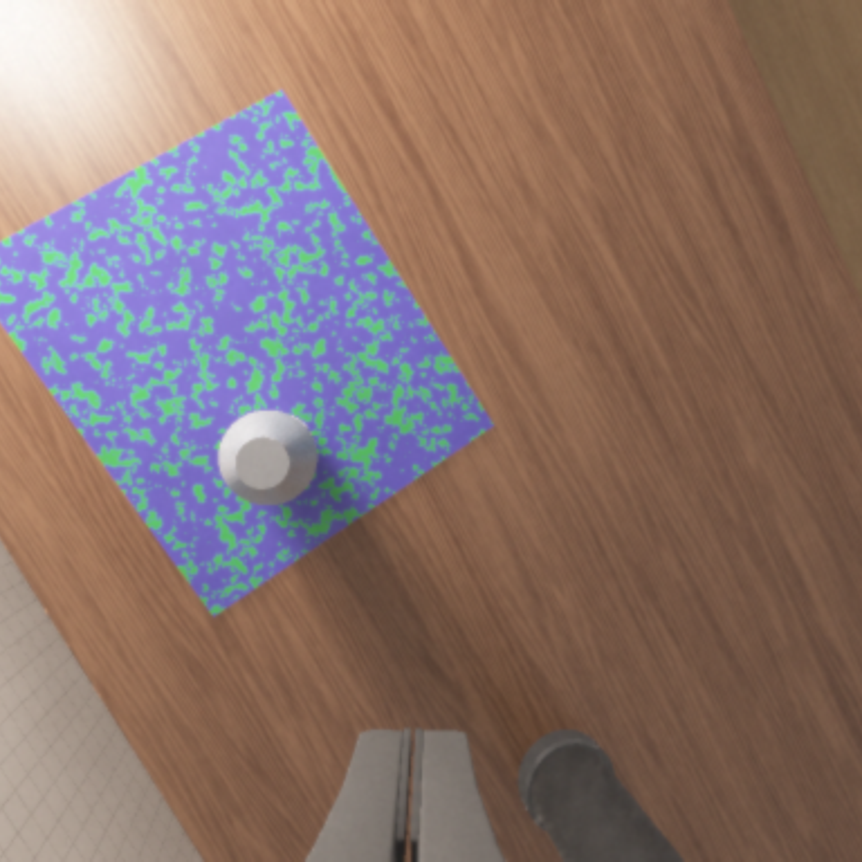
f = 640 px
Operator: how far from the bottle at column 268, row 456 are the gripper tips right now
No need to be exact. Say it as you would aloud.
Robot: two hundred ninety-six millimetres
